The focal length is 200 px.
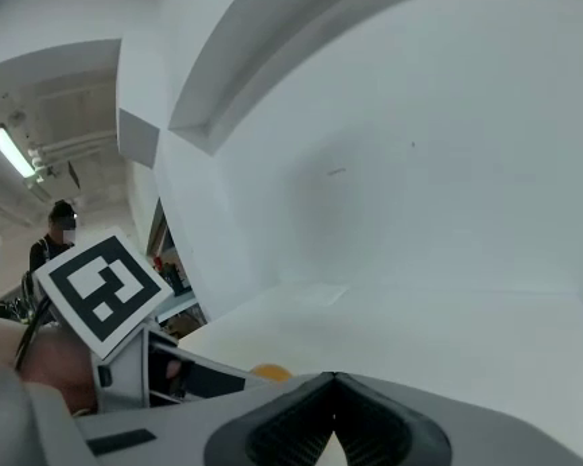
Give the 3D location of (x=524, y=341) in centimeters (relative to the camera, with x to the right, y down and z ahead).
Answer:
(27.7, 12.1, 12.0)

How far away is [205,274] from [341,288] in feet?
1.860

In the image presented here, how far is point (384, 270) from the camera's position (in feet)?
1.314

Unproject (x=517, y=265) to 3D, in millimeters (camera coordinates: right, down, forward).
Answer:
(355, 35, 197)

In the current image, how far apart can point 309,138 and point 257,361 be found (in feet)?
1.576

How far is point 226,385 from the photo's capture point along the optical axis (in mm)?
118

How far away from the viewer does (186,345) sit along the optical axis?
0.456 m

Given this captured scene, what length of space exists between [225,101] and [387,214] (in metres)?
0.696

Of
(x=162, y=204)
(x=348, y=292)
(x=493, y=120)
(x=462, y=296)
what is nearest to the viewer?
(x=493, y=120)

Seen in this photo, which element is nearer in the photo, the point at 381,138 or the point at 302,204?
the point at 381,138

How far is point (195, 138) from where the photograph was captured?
0.842 m

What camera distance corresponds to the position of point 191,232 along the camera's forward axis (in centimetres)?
79.6

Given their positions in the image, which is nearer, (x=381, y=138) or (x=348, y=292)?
(x=381, y=138)

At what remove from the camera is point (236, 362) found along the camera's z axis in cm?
32.7

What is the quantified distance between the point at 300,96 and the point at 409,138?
28.5cm

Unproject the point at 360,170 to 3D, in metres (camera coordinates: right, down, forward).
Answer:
(0.133, -0.130, 0.394)

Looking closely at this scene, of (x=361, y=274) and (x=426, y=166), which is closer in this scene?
(x=426, y=166)

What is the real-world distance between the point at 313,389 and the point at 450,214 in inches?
13.55

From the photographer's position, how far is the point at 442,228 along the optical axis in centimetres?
29.2

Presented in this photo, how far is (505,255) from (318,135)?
443mm

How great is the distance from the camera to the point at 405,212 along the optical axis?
1.113 feet

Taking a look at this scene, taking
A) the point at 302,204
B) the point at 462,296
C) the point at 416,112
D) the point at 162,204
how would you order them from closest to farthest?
the point at 462,296, the point at 416,112, the point at 302,204, the point at 162,204

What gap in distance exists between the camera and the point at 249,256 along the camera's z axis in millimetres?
856
